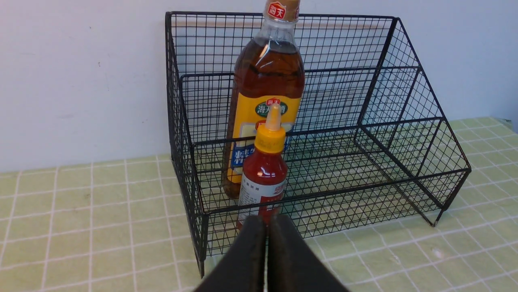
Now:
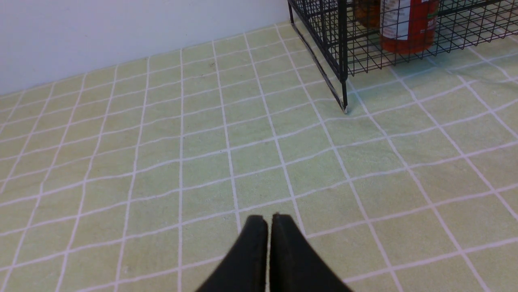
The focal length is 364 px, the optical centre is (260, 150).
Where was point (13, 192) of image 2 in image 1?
out of view
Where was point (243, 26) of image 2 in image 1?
[125, 154]
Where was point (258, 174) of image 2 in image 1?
out of view
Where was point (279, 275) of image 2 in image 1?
on the gripper
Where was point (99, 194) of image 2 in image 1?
out of view
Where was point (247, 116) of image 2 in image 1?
[113, 271]
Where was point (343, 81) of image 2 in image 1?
[202, 261]
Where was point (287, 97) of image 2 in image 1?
[154, 252]
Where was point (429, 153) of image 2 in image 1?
out of view
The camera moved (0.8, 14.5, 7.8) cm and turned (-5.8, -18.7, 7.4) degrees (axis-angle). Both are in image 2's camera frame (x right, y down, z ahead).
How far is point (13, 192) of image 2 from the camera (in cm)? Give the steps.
Match in image 1: out of view, so can't triangulate
Depth by eye ≈ 37.2 cm
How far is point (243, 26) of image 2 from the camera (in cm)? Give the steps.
Match in image 1: (125, 154)
Lens distortion: small
Corrected for the turn = (125, 154) rotated by (5.8, 18.7, -7.4) degrees = (248, 127)
Disparity in y = 127 − 26 = 101 px
Pixels from centre = 127 − 150 = -23 px
Depth = (focal length × move down − pixels from centre × move ahead) / disparity = (364 × 14.5 − (-23) × 7.8) / 101 = (5278 − (-179.4)) / 101 = 5457.4 / 101 = 54.0 cm
